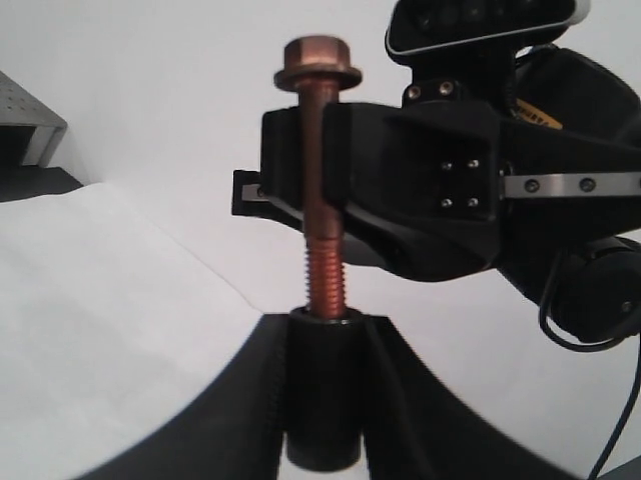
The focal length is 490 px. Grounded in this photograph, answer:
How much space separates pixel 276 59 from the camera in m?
0.677

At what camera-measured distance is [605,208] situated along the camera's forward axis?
0.147m

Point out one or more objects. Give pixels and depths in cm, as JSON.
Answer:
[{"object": "sleeve", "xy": [323, 401], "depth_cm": 10.5}, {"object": "bolt", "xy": [321, 200], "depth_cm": 10.8}]

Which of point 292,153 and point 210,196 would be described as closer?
point 292,153

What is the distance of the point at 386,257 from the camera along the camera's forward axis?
0.163m

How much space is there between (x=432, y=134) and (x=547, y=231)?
4.8 centimetres

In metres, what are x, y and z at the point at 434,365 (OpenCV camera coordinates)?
(0.163, 0.213, 0.720)

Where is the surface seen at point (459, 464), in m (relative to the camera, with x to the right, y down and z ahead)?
(0.017, 0.030, 0.061)

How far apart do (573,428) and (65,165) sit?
84.6 cm

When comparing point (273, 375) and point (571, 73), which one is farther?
point (571, 73)

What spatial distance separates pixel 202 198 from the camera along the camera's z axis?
0.745 meters

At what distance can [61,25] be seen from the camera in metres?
0.743

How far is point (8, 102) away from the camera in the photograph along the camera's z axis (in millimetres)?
713

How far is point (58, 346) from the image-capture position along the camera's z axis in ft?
1.592

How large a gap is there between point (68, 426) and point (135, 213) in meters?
0.401

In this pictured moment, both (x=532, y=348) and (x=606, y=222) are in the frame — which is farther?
(x=532, y=348)

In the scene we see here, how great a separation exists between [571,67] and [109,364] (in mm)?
487

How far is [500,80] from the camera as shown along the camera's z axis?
0.190 meters
